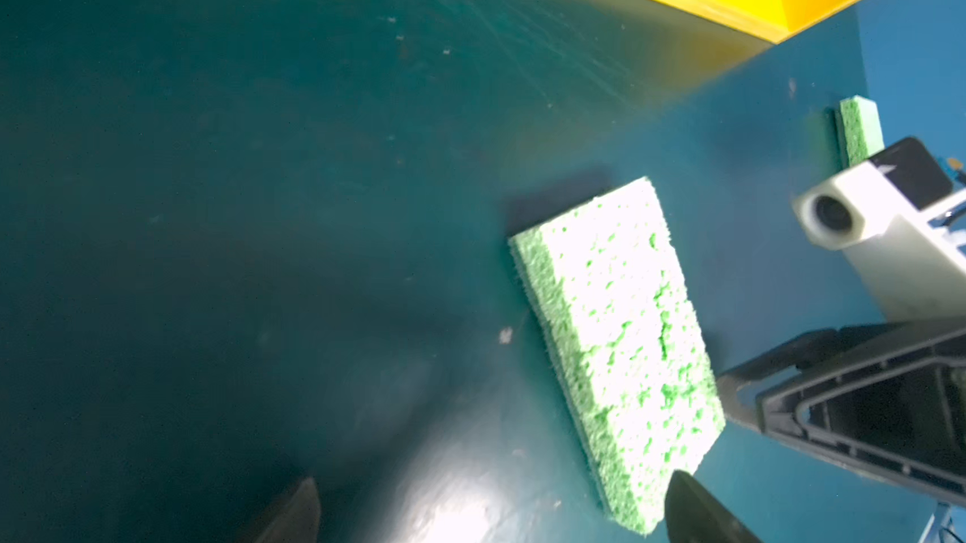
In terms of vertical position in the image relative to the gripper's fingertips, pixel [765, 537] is further down.
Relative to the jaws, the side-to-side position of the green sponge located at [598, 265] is 4.1 centimeters to the right.
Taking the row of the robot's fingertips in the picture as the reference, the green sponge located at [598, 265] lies above it.
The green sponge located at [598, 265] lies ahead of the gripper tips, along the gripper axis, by 6.4 centimeters.
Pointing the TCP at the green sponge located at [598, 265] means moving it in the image up.
